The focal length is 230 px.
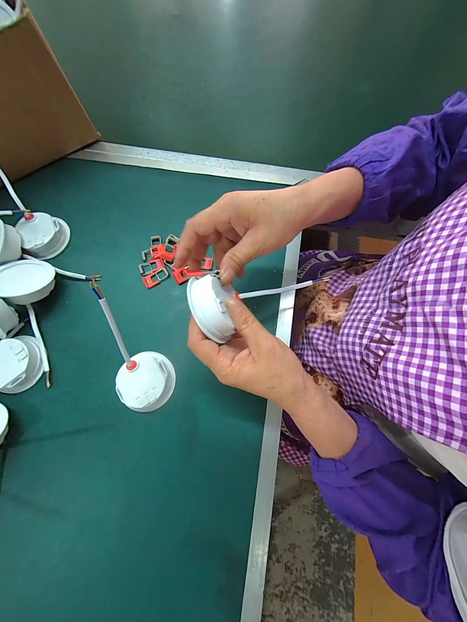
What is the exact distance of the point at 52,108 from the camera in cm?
33.8

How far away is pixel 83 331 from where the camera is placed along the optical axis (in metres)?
0.317

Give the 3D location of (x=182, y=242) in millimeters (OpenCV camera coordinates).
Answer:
(-48, -65, 220)

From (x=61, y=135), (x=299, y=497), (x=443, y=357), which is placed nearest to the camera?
(x=443, y=357)

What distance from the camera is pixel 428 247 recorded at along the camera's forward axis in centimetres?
20.7

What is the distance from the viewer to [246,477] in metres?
0.275

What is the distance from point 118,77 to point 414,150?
1.755 ft

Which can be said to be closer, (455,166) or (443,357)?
(443,357)

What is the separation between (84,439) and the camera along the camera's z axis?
11.07 inches

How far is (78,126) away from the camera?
37.8cm

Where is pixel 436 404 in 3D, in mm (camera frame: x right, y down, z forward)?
(148, 68, 168)

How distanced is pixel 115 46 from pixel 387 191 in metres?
0.617

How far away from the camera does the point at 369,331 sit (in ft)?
0.768

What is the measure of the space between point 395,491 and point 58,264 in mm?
479

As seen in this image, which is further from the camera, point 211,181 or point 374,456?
point 211,181

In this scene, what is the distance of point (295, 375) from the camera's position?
7.99 inches

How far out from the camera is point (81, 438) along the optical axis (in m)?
0.282

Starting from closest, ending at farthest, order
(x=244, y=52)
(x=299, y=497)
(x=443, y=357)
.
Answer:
(x=443, y=357) < (x=244, y=52) < (x=299, y=497)

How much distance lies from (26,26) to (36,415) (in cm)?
46.1

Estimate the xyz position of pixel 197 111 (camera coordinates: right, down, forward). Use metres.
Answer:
(-0.073, -0.402, 0.465)

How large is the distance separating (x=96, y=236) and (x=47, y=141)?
0.539ft

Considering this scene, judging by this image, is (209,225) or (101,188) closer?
(209,225)

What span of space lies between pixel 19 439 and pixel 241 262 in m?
0.341
